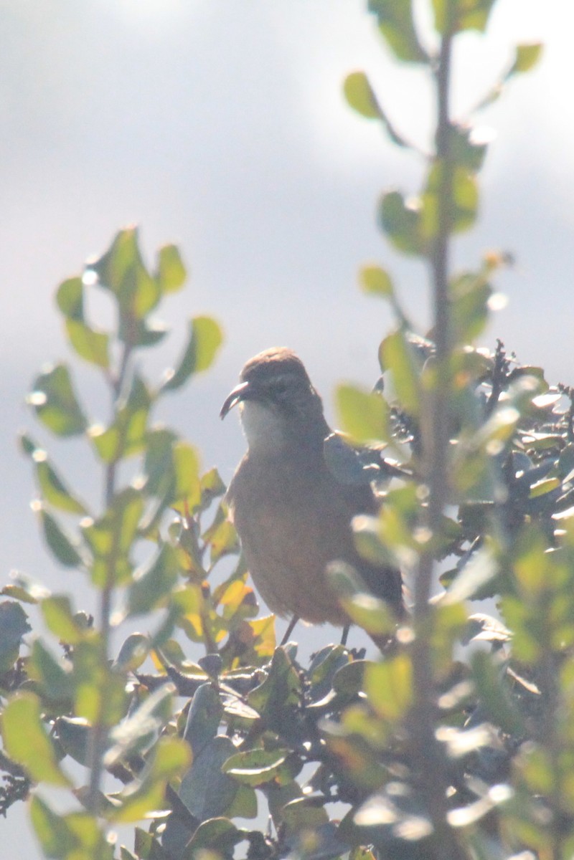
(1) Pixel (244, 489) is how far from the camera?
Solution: 37.7 inches.
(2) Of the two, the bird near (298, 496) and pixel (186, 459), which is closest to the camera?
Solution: Pixel (186, 459).
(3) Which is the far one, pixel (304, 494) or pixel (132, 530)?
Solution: Pixel (304, 494).
